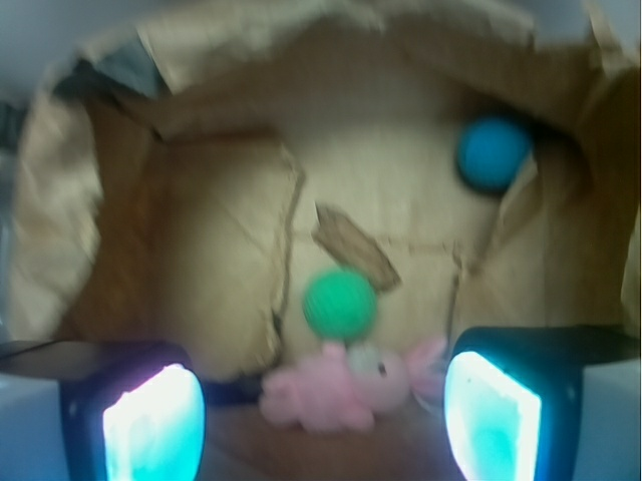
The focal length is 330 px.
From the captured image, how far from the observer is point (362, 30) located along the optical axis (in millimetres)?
142

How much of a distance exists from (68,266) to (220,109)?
0.131 meters

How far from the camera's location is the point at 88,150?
0.110 metres

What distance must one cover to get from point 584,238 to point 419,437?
14.3cm

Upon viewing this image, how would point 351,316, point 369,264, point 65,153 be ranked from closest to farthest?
point 65,153
point 351,316
point 369,264

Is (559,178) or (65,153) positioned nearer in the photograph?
(65,153)

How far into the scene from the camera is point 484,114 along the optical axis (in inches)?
7.35

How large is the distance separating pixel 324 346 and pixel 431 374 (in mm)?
59

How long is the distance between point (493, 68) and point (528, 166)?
0.159 ft

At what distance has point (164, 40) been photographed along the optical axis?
0.359 ft

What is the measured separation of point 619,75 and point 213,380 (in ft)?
0.756

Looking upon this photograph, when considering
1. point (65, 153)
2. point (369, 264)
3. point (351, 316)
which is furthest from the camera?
point (369, 264)

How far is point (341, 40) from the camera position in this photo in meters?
0.154

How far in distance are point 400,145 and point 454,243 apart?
6.7 cm

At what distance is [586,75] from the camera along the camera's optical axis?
105 millimetres

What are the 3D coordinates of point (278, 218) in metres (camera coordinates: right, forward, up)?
(-0.016, 0.202, 0.016)

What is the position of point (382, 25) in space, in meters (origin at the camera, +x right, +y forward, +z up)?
(0.033, 0.135, 0.093)

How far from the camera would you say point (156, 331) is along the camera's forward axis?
0.204 meters

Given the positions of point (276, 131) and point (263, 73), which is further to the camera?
point (276, 131)

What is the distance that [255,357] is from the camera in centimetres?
17.6

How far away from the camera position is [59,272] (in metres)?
0.107

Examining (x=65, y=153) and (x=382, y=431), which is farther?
(x=382, y=431)

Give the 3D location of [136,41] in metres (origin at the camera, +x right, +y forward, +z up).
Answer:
(-0.058, 0.108, 0.070)
